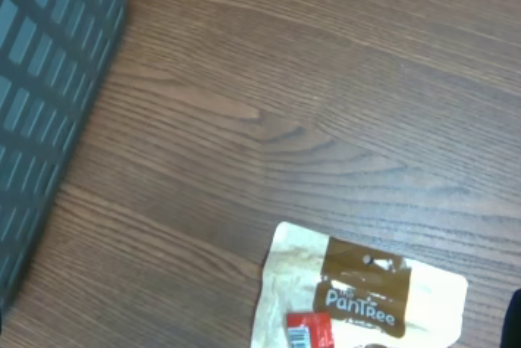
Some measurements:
Question: Should the robot move its gripper left or right to get away from the barcode at column 297, row 332?
Answer: left

Question: Is the claw right of the snack bag at column 360, row 307? (Y/N)
Answer: N

Question: After a forward step of 0.5 m, would the gripper's fingertips sit beyond the snack bag at column 360, row 307? (Y/N)
Answer: Y

